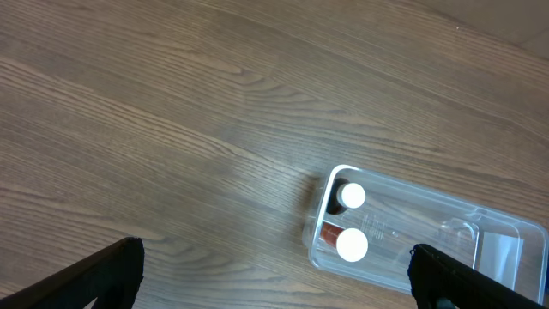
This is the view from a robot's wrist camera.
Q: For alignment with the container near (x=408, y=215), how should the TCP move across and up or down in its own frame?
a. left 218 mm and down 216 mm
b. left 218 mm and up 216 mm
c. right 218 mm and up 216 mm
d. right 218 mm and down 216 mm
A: d
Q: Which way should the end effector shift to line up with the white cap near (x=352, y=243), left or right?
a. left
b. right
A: b
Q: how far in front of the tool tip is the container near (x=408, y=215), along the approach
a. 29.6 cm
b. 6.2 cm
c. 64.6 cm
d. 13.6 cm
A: a
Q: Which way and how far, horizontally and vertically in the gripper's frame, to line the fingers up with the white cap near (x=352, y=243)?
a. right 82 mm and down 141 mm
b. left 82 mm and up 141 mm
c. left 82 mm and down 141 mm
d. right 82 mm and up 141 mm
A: a
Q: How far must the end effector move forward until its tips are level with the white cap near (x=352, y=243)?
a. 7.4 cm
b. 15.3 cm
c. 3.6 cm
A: b
